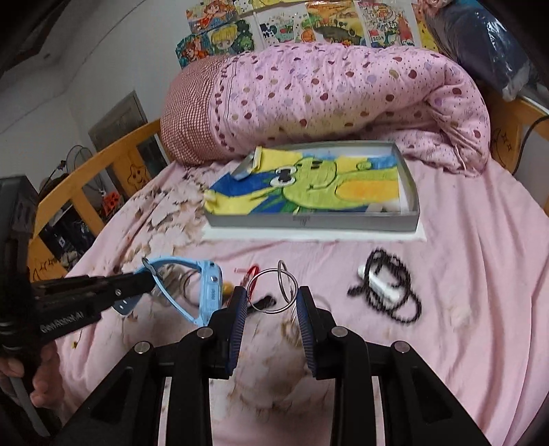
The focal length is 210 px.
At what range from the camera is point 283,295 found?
0.793 ft

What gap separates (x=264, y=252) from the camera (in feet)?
0.985

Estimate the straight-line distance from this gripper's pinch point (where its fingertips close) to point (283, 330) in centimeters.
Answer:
10.2

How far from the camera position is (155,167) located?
160.2 cm

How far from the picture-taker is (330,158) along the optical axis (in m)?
0.441

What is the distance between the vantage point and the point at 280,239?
0.312 meters

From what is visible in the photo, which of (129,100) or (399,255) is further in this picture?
(129,100)

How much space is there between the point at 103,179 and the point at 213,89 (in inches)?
80.70

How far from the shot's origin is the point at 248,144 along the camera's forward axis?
51.5 cm

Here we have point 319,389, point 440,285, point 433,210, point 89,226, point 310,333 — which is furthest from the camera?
point 89,226

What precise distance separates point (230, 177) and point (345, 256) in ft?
0.996

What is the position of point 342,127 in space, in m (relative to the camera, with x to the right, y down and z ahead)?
(0.158, -0.243, 0.396)

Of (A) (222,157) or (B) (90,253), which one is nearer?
(B) (90,253)

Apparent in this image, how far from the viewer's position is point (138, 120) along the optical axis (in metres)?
1.227

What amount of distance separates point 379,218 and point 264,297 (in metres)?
0.176

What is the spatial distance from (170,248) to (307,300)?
1.087 ft

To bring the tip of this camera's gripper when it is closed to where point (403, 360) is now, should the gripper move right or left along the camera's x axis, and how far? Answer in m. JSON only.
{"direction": "right", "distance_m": 0.045}

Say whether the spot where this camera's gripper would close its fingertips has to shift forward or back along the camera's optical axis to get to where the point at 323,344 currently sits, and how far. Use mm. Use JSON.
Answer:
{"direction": "back", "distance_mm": 59}

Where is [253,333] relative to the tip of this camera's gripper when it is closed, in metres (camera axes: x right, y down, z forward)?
(-0.020, 0.067, 0.085)

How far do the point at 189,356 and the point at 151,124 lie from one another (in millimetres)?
845

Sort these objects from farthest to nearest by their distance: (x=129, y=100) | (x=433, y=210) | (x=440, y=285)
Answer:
(x=129, y=100) → (x=433, y=210) → (x=440, y=285)

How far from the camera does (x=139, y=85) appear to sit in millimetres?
1010

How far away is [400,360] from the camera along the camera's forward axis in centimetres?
5.4

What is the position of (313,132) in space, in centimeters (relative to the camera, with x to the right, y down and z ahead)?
(9.6, -24.2, 42.8)

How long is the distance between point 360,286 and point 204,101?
58.1 cm

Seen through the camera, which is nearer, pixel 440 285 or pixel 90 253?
pixel 440 285

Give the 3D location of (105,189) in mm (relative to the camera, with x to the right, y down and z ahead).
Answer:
(-1803, -536, 1730)
